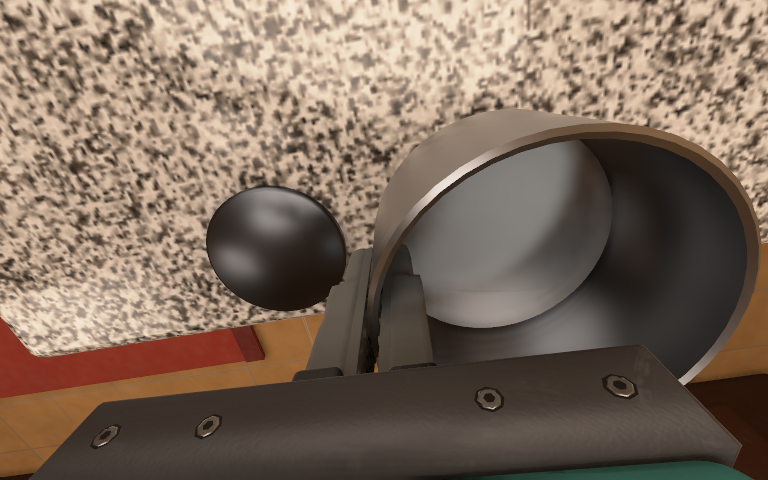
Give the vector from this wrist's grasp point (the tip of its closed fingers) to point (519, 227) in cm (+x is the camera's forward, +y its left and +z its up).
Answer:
(0.5, -6.6, 1.8)

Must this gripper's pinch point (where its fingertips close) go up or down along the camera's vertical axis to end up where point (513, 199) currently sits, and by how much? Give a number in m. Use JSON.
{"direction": "up", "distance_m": 0.030}

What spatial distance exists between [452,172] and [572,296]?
0.126m

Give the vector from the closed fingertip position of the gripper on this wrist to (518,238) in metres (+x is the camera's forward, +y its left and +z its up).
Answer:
(0.008, -0.067, 0.012)

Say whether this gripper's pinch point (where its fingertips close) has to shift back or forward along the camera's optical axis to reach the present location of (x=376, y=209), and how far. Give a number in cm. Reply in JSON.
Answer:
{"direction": "forward", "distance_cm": 13.0}

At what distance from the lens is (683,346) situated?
0.114 m

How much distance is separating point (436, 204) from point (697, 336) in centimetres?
10.4

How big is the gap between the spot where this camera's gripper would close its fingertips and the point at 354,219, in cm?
13.9

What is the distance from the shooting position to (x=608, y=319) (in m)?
0.145

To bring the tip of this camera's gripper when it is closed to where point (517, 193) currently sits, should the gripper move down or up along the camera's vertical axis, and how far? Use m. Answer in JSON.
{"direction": "up", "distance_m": 0.033}

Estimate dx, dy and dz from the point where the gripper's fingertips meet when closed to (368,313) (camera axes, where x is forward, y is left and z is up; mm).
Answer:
(-52, 4, -11)

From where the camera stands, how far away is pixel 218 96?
24.3 cm

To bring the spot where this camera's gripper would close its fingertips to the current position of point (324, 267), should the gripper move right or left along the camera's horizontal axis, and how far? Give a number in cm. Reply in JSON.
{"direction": "left", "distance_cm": 5.3}

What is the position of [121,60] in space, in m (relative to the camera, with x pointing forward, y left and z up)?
(0.233, 0.188, 0.128)

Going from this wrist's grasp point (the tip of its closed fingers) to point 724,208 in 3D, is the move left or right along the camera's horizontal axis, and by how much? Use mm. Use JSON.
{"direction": "right", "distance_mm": 95}

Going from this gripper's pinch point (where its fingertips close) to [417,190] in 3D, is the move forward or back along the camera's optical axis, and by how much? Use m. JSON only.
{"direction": "back", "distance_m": 0.058}

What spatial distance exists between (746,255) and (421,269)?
4.45 inches

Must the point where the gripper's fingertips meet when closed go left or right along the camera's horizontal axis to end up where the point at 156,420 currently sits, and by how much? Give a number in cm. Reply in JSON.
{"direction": "left", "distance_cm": 4.3}

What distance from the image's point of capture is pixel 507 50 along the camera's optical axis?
0.766ft

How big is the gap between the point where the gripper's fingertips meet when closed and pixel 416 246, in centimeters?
2.1
